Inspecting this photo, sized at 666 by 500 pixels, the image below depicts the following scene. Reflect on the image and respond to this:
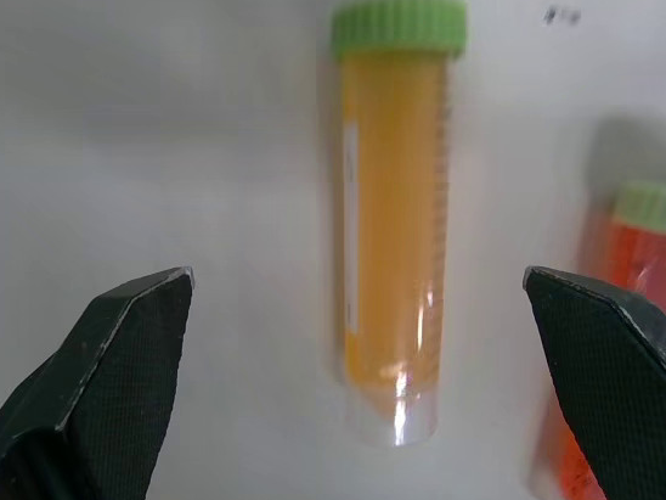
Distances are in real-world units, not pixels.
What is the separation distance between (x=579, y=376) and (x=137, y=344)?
0.07 meters

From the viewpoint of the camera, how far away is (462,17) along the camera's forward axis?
12.3cm

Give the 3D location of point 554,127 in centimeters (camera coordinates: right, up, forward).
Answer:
(6.5, 3.6, 14.0)

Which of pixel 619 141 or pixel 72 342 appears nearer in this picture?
pixel 72 342

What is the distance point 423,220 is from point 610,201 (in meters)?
0.06

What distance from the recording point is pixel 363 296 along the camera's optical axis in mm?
137

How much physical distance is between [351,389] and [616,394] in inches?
3.70

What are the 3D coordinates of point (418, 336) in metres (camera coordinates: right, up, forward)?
(0.025, -0.025, 0.140)

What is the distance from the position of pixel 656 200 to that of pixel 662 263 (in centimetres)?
1.7

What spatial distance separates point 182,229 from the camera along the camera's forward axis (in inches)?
5.57

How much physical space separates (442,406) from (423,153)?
3.29 inches

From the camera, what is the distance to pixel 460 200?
144 millimetres

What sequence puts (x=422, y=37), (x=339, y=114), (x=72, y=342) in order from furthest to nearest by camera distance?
(x=339, y=114), (x=422, y=37), (x=72, y=342)

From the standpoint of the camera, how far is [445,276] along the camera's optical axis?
148 mm

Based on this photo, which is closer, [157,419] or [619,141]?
[157,419]

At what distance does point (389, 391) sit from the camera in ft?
0.48

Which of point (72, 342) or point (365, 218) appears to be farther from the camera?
point (365, 218)

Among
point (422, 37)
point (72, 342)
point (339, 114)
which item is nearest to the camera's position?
point (72, 342)

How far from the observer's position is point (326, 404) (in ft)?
0.51

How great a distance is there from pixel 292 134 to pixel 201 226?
3.8 centimetres

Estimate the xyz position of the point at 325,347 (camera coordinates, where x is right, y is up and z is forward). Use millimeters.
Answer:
(-3, -31, 153)

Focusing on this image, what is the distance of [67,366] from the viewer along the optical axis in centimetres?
6.2

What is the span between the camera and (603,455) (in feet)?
0.25
